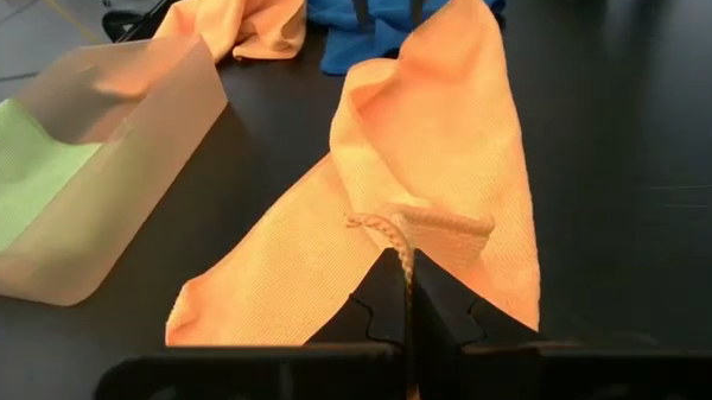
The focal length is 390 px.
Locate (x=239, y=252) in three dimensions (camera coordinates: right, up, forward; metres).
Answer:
(-0.075, -0.034, 0.249)

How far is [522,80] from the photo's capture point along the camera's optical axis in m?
0.307

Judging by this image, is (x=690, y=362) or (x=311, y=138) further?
(x=311, y=138)

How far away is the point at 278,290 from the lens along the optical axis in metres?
0.217

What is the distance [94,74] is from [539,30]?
1.525 ft

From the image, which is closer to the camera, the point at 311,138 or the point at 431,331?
the point at 431,331

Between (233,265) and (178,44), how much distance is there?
9.55 inches

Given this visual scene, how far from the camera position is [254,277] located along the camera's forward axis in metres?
0.226

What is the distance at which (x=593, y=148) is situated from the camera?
244mm

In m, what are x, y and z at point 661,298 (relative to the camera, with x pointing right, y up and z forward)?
(0.146, -0.047, 0.176)

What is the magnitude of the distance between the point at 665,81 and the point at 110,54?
499mm

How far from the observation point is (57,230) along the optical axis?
24.3 centimetres

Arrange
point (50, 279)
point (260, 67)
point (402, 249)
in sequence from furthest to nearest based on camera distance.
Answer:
point (260, 67) → point (50, 279) → point (402, 249)

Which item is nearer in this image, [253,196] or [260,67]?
[253,196]

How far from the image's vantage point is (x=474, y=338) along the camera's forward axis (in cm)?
5.9

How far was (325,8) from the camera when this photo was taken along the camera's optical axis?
1.522 ft

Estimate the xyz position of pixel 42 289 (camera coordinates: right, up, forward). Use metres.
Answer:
(-0.195, -0.055, 0.243)

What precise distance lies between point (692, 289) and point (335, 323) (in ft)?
0.650

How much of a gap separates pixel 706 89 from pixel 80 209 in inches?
16.83

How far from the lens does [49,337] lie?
10.10 inches

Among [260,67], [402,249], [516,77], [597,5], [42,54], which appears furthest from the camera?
[42,54]

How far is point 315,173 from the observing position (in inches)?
10.80

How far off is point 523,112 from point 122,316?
31.2cm
